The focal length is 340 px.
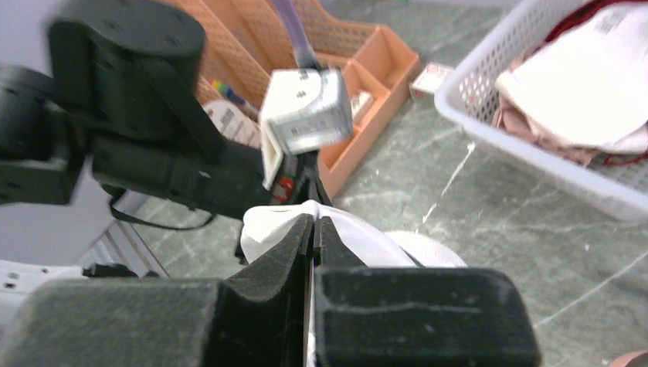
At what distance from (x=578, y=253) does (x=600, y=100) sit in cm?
16.1

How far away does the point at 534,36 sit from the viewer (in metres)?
0.432

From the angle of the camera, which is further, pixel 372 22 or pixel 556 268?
pixel 372 22

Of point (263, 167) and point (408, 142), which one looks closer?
point (263, 167)

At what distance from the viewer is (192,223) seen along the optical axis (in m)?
0.596

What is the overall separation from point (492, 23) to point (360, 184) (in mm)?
364

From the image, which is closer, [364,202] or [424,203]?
[424,203]

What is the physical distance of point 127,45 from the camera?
157mm

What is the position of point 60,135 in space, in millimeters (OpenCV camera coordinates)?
(-156, -28, 198)

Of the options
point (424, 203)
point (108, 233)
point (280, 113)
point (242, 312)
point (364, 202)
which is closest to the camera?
point (242, 312)

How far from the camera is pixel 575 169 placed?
28.8 centimetres

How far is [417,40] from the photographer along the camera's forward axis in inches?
24.11

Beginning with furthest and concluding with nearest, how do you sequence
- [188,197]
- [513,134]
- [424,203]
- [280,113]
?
[424,203]
[513,134]
[188,197]
[280,113]

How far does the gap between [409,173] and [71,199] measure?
0.385 meters

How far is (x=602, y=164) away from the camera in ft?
1.210

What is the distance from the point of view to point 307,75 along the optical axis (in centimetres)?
19.0

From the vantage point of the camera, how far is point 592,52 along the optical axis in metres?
0.356

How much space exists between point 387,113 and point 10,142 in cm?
44.5

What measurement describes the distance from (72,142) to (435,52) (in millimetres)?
551

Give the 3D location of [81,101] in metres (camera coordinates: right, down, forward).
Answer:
(-0.132, -0.045, 0.182)

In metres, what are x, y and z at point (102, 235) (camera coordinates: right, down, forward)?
(-0.450, 0.105, 0.682)

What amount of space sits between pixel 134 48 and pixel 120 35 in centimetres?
1.1

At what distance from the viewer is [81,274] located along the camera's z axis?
15.30 inches
